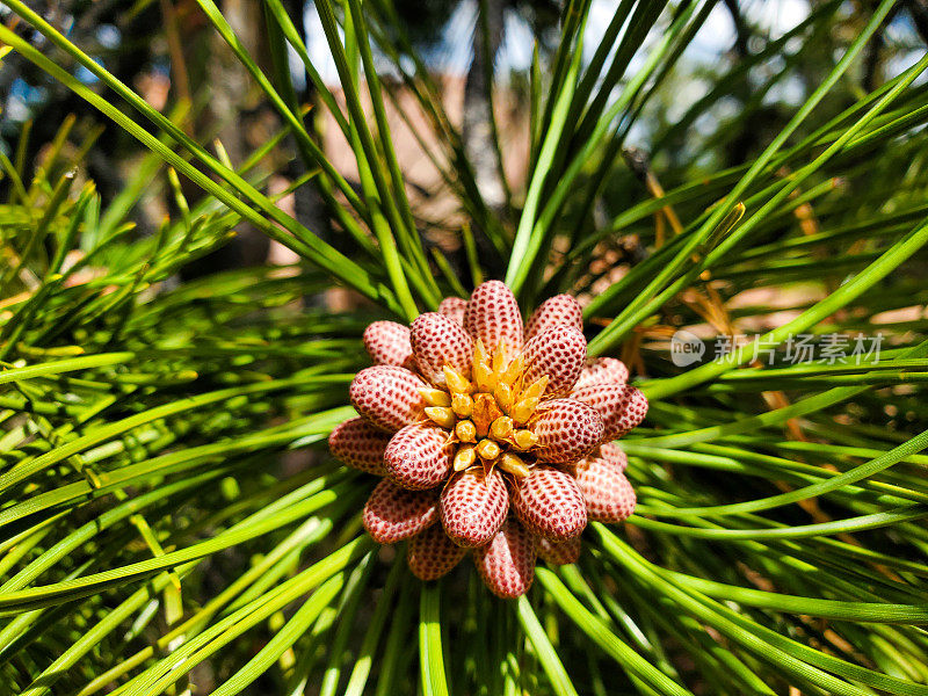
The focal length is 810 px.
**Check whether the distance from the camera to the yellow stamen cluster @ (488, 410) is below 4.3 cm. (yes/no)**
no

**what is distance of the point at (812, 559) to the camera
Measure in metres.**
0.108

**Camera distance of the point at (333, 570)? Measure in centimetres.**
10.8

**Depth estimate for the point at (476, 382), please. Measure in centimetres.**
10.9

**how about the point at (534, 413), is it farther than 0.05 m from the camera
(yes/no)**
yes

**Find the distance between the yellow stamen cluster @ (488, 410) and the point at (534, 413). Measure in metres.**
0.006

